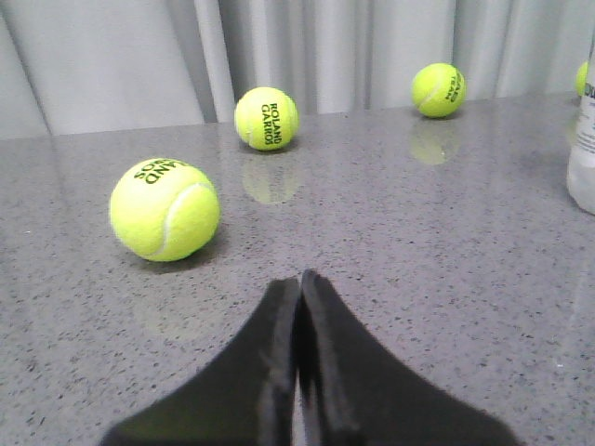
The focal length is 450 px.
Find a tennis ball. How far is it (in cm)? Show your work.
Pixel: (164, 203)
Endpoints: (110, 209), (218, 209)
Size in pixels = 218 - 110 = 108 px
True size ≈ 6.7 cm
Distance from the camera = focal length * true size / size in pixels = 450 * 6.7 / 108 = 27.9 cm
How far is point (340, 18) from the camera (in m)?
0.592
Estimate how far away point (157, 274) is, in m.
0.298
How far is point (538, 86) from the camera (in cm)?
67.6
